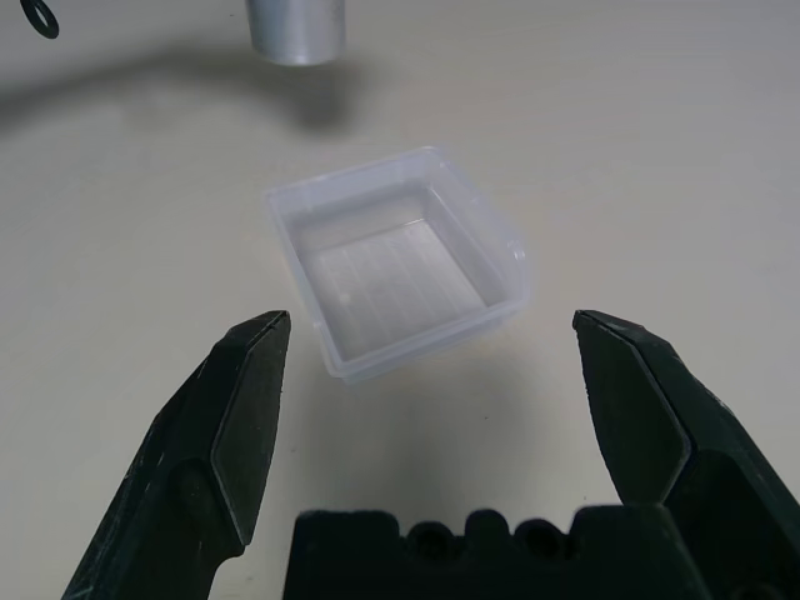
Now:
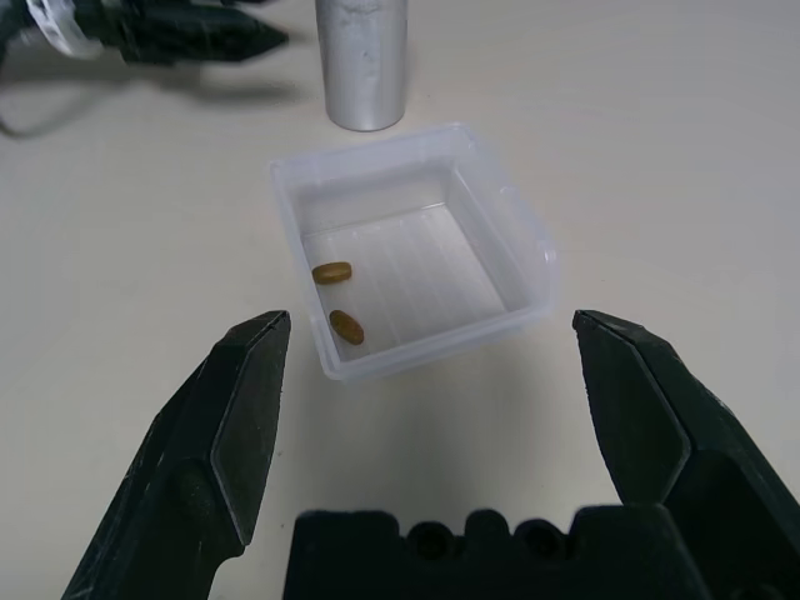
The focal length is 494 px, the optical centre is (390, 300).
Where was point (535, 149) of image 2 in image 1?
[502, 165]
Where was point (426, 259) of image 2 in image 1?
[411, 268]
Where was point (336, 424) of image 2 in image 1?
[341, 417]
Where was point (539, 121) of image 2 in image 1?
[504, 140]
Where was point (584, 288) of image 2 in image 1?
[554, 282]
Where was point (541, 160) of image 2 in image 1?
[508, 174]
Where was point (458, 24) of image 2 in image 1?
[424, 60]
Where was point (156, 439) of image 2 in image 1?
on the gripper
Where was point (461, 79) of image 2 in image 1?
[431, 108]
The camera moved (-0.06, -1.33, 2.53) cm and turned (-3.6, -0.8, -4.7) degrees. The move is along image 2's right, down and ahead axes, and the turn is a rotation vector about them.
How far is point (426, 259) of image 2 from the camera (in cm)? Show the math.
Same point in image 1: (411, 268)
Lens distortion: small
With the camera's turn undone = (411, 268) rotated by (3.6, 0.8, 4.7) degrees = (422, 239)
Shift in y = 239 - 259 = -20 px
Pixels from centre = 239 - 300 = -61 px
Depth = (focal length × move down - pixels from centre × move ahead) / shift = (494 × (-1.33) - (-61) × 2.53) / (-20) = (-657.02 - (-154.33)) / (-20) = -502.69 / (-20) = 25.1 cm
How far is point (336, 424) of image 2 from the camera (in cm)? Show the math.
Same point in image 1: (341, 417)
Lens distortion: small
With the camera's turn undone = (341, 417) rotated by (3.6, 0.8, 4.7) degrees = (340, 381)
Shift in y = 381 - 424 = -43 px
Pixels from centre = 381 - 300 = 81 px
Depth = (focal length × move down - pixels from centre × move ahead) / shift = (494 × (-1.33) - 81 × 2.53) / (-43) = (-657.02 - 204.93) / (-43) = -861.95 / (-43) = 20.0 cm
